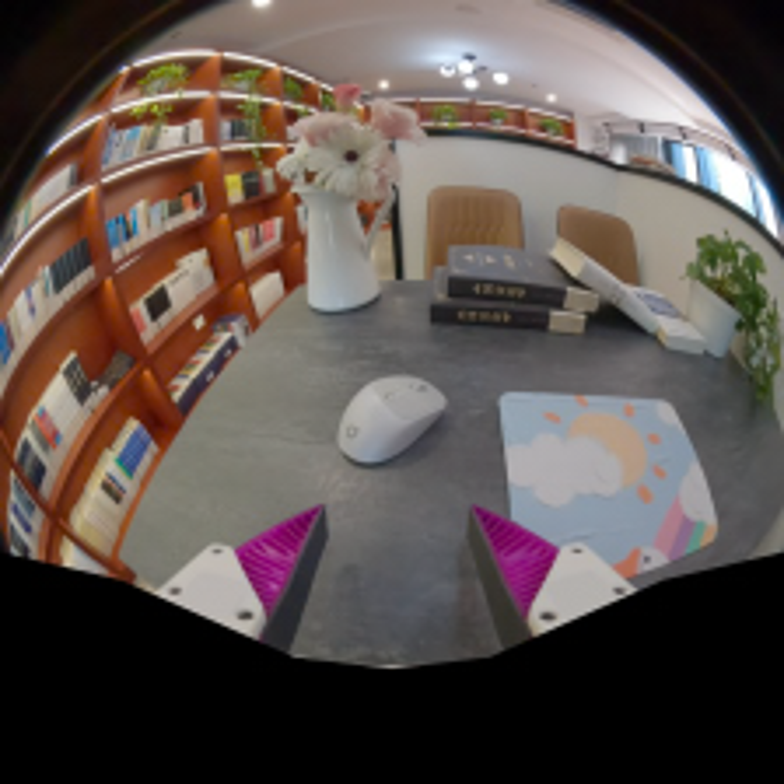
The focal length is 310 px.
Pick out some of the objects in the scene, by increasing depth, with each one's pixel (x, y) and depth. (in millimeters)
blue mouse pad: [624, 481], 208 mm
white computer mouse: [386, 418], 251 mm
black book: [474, 271], 407 mm
black book: [442, 309], 412 mm
white pitcher vase: [341, 274], 450 mm
brown chair: [607, 239], 820 mm
brown chair: [456, 215], 1095 mm

